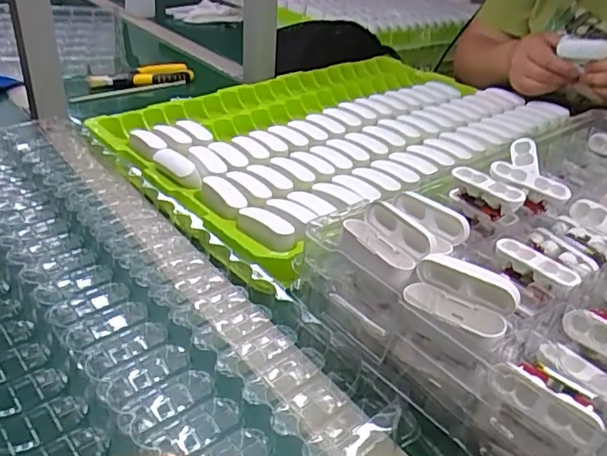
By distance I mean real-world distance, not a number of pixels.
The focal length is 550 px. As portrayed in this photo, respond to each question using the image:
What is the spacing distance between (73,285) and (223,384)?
0.573ft

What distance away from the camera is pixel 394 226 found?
39.6cm

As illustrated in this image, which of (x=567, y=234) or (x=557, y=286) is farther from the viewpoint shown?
(x=567, y=234)

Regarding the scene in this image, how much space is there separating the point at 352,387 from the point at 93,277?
9.68 inches

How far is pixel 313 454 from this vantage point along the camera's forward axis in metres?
0.345

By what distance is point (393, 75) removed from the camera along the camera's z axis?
93.8 cm

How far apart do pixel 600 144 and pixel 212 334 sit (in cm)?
47.3

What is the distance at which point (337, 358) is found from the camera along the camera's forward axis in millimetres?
402

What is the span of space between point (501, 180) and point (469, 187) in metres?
0.026

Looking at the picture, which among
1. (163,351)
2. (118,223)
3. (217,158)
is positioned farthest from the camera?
(217,158)

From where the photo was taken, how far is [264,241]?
0.493m

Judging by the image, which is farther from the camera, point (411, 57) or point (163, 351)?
point (411, 57)

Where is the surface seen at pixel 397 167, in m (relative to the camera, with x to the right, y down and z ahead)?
(0.106, -0.068, 0.621)

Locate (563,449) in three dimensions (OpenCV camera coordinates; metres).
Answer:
(0.144, 0.123, 0.305)

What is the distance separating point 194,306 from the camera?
17.43 inches

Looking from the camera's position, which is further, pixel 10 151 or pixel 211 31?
pixel 211 31

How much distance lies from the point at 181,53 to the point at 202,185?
0.653 meters

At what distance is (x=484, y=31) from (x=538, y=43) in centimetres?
22.7

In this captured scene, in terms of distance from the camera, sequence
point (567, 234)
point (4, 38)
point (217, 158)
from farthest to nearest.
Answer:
point (4, 38)
point (217, 158)
point (567, 234)

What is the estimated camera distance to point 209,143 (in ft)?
2.096

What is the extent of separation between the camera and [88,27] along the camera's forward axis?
115.2 cm

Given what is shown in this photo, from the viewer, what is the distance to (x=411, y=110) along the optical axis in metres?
0.744

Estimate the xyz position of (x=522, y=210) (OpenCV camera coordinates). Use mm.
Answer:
(175, -14, 439)
